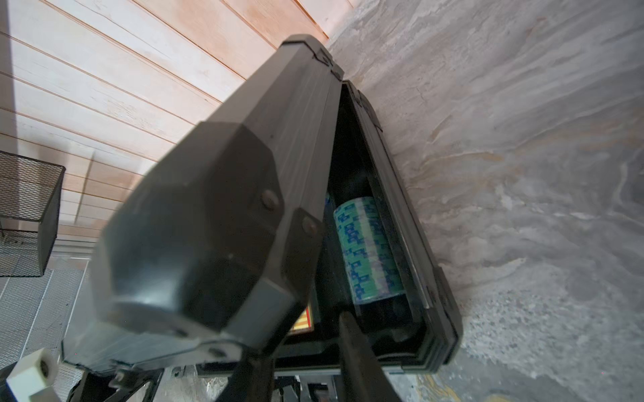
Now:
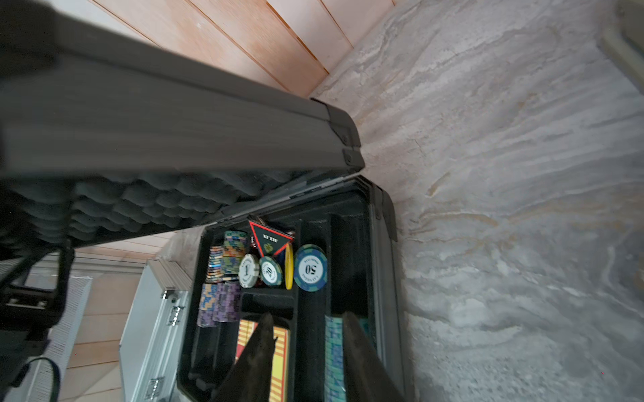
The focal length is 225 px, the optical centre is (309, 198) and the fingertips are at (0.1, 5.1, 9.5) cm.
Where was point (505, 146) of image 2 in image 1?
[511, 79]
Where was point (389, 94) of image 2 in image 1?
[390, 46]
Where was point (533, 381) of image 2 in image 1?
[537, 309]
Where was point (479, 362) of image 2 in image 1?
[481, 298]
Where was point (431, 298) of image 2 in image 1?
[432, 242]
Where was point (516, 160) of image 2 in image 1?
[523, 90]
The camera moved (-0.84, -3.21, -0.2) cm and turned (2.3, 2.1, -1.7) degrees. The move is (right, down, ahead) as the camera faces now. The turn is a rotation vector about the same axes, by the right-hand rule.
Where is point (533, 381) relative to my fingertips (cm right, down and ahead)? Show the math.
Same point in image 1: (537, 309)
Lens distortion: small, but non-square pixels can throw off triangulation
Estimated depth ≈ 13.1 cm
Right of the camera ≈ 13.1 cm
Down from the camera ≈ 10.0 cm
Offset = (right, down, depth) − fingertips = (13.1, 10.0, 13.1) − (0.1, 5.1, 9.5) = (13.0, 4.9, 3.6) cm
Would the fingertips close on that exact spot? no
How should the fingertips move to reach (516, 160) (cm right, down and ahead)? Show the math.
Same point in image 1: (523, 90)
Lens distortion: small, but non-square pixels can throw off triangulation
Estimated depth ≈ 16.2 cm
Right of the camera ≈ 15.0 cm
Down from the camera ≈ -2.6 cm
Offset = (right, down, depth) − fingertips = (15.0, -2.6, 16.2) − (0.1, 5.1, 9.5) = (14.9, -7.7, 6.7) cm
Would the fingertips close on that exact spot? no
